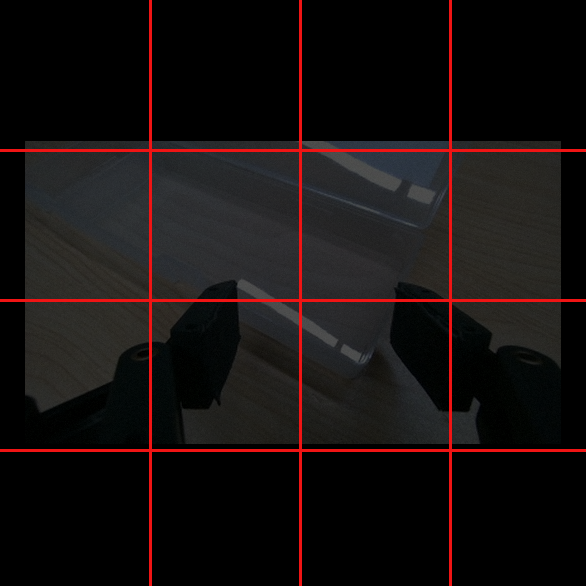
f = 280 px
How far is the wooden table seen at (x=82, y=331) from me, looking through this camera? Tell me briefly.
In camera coordinates, the wooden table seen at (x=82, y=331) has a depth of 12.2 cm.
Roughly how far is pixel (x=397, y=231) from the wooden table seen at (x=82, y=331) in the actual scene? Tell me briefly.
A string stretched from pixel (x=397, y=231) to the wooden table seen at (x=82, y=331) would measure 15.9 cm.
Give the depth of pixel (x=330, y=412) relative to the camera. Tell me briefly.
From where the picture was taken, pixel (x=330, y=412) is about 10.2 cm away.
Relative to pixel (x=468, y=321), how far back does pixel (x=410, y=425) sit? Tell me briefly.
Relative to the camera, pixel (x=410, y=425) is deeper than pixel (x=468, y=321) by 3.0 cm.
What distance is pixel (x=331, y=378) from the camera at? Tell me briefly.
The estimated depth of pixel (x=331, y=378) from the camera is 10.9 cm.
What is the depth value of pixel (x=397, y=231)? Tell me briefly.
The camera is separated from pixel (x=397, y=231) by 14.4 cm.
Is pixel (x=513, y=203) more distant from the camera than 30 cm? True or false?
False
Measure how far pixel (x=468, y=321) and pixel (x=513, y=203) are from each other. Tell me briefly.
Measured point to point, pixel (x=468, y=321) and pixel (x=513, y=203) are 13.8 cm apart.
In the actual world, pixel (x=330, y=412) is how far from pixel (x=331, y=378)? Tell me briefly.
The actual distance between pixel (x=330, y=412) and pixel (x=331, y=378) is close to 1.3 cm.
